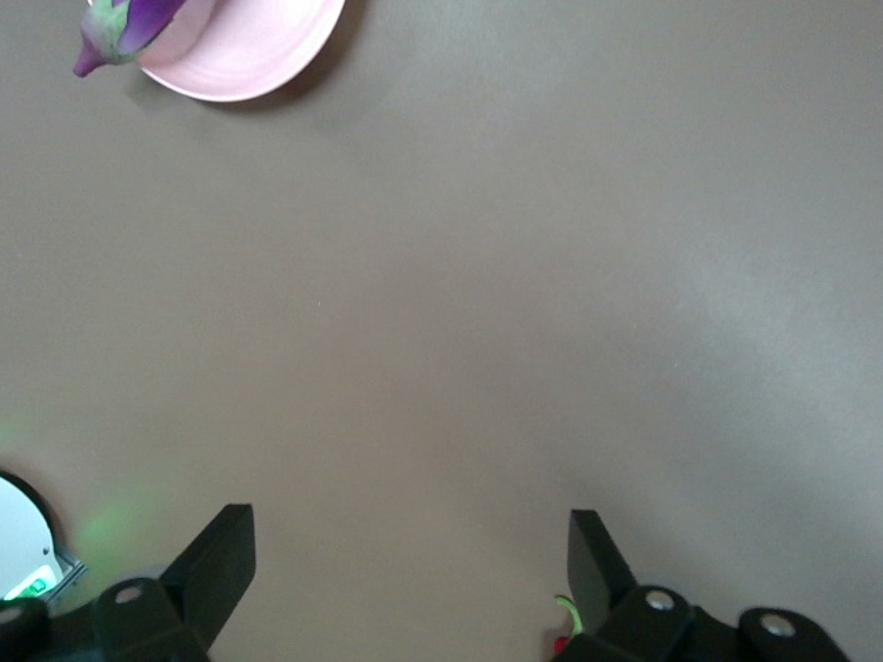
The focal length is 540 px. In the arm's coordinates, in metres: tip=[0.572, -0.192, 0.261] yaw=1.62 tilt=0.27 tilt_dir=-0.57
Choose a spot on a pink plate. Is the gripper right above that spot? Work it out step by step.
Pink plate: at (225, 48)
Spot straight below the gripper: (486, 313)
Offset right in the picture ≈ -0.180 m
Offset up in the picture ≈ 0.191 m
Picture right, in the arm's axes = (cos(yaw), sin(yaw)) = (cos(1.62), sin(1.62)) = (-0.049, 0.999)
Picture up, in the arm's axes = (-sin(yaw), cos(yaw)) = (-0.999, -0.049)
Move = offset right * picture right + offset up * picture up = -0.180 * (-0.049, 0.999) + 0.191 * (-0.999, -0.049) = (-0.182, -0.189) m
New position = tip + move = (0.572, -0.192) + (-0.182, -0.189) = (0.390, -0.381) m
Length of the move = sqrt((-0.182)^2 + (-0.189)^2) = 0.262 m
Lined up (within 0.02 m)? 0.262 >= 0.02, so no
